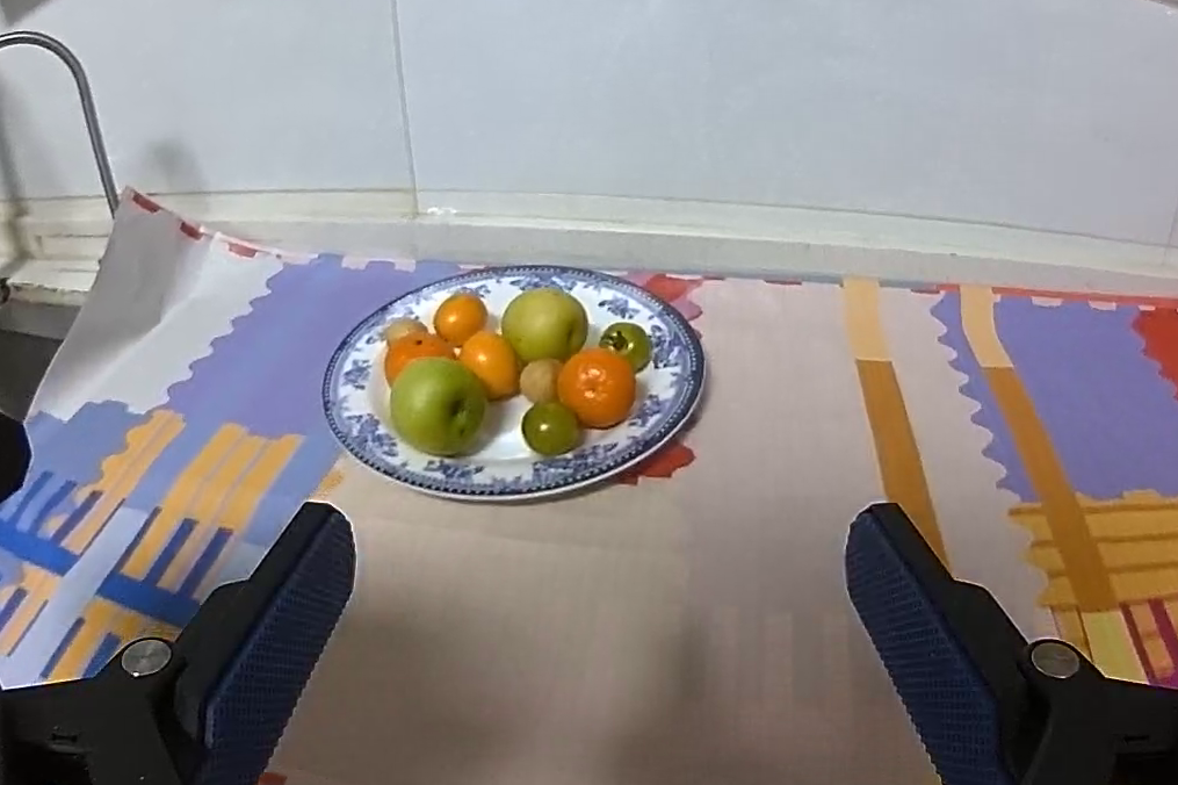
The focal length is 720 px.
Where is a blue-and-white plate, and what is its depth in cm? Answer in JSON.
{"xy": [503, 470], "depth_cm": 33.6}
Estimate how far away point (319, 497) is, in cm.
33.0
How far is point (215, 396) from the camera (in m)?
0.400
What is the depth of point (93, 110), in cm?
41.0
